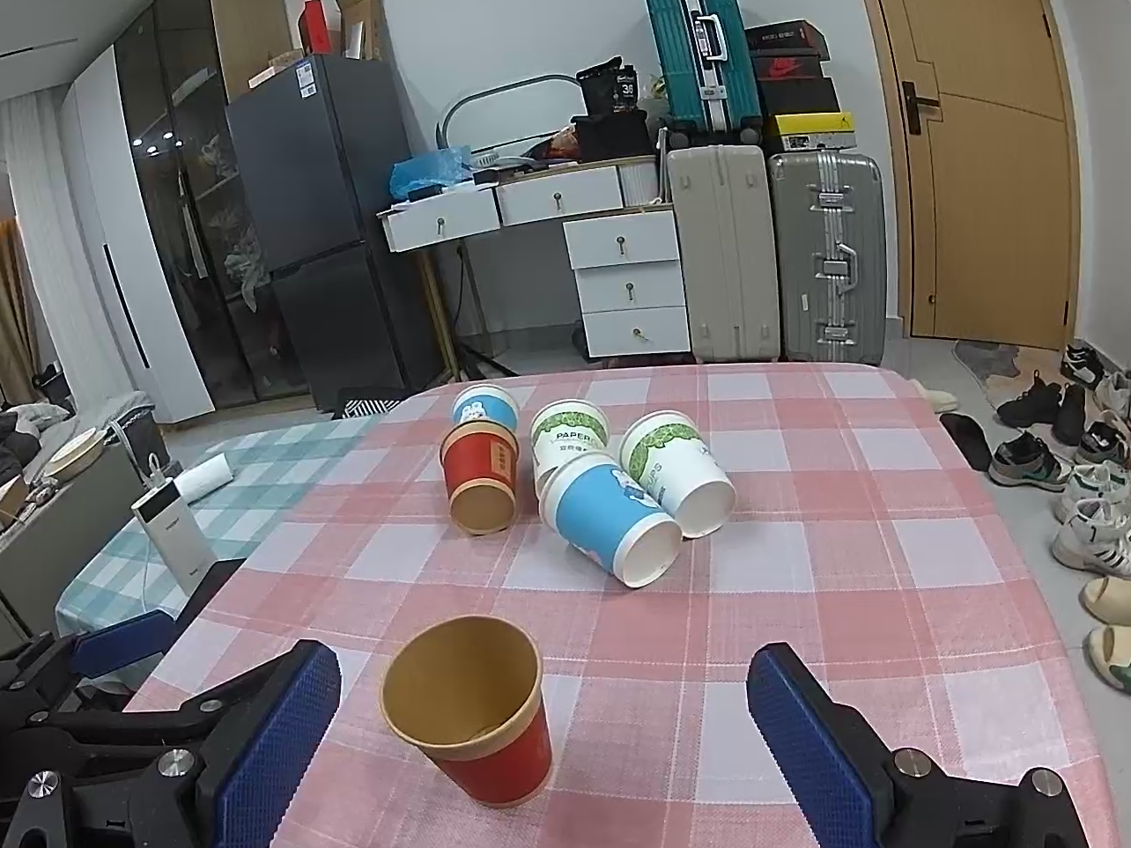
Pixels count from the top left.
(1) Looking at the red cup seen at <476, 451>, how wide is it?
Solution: 2.5 inches
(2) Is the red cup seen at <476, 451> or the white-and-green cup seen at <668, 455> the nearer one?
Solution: the white-and-green cup
